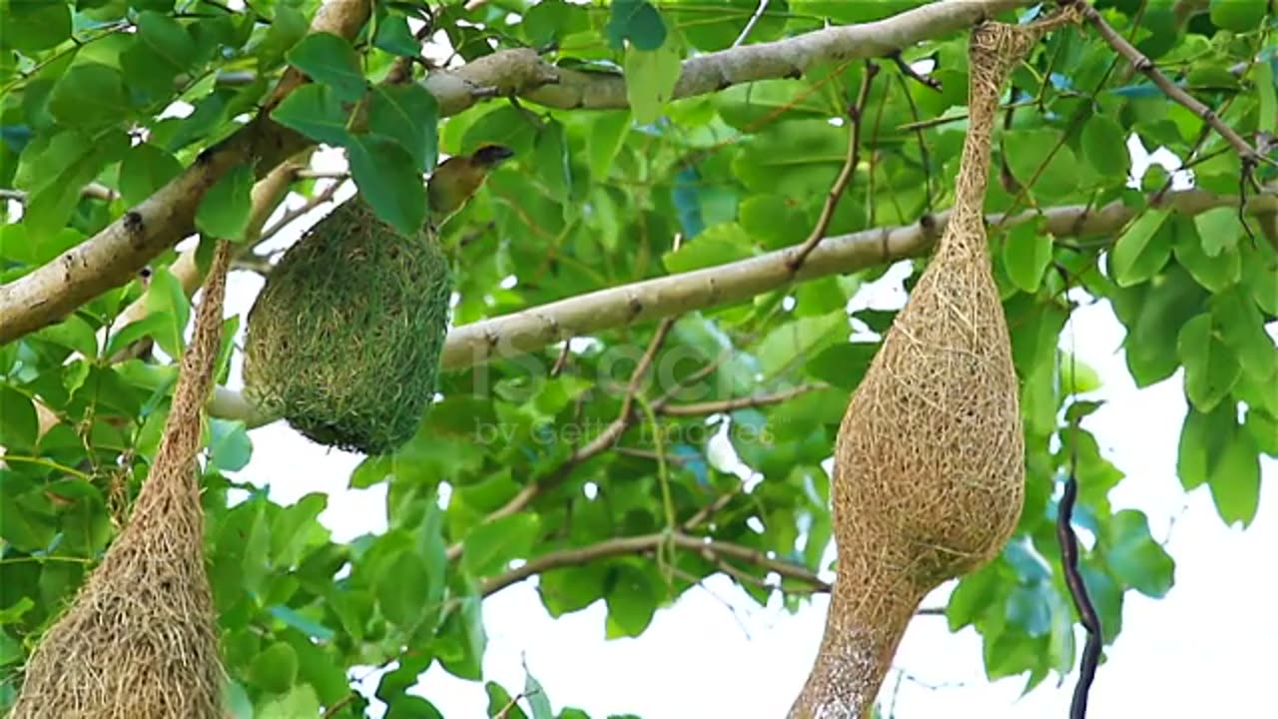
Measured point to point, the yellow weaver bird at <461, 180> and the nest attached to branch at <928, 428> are 0.42 m apart.
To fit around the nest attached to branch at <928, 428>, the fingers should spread 0.14 m.
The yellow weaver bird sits 2.39 m from the camera.
